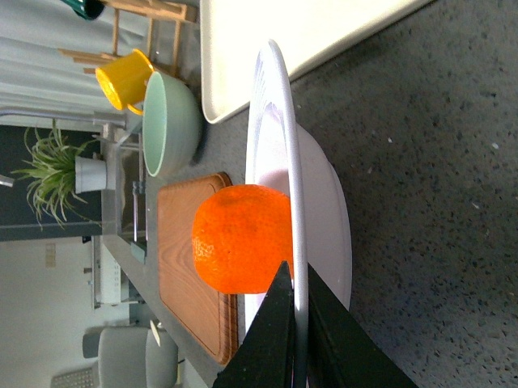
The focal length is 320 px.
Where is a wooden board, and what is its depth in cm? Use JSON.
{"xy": [207, 311], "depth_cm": 40.4}
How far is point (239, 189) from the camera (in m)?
0.176
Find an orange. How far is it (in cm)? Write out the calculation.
Pixel: (241, 226)
Opposite edges: (242, 184), (242, 293)
Size in pixels = 293 - 184 = 109 px
Physical size ≈ 5.8 cm
Depth = focal length · physical size / size in pixels = 320 · 5.8 / 109 = 17.0 cm
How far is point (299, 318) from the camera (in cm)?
7.8
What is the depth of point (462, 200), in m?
0.143
